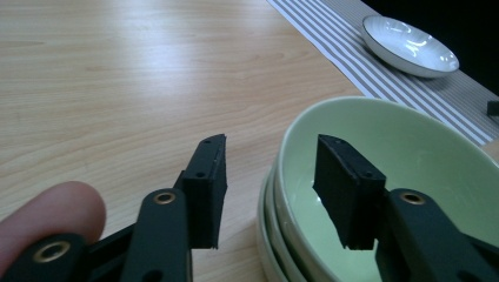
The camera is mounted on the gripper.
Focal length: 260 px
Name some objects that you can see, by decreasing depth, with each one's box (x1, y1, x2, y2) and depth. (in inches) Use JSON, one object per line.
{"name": "white shallow bowl", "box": [361, 15, 459, 78], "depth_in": 19.7}
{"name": "striped cloth placemat", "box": [267, 0, 499, 146], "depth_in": 16.5}

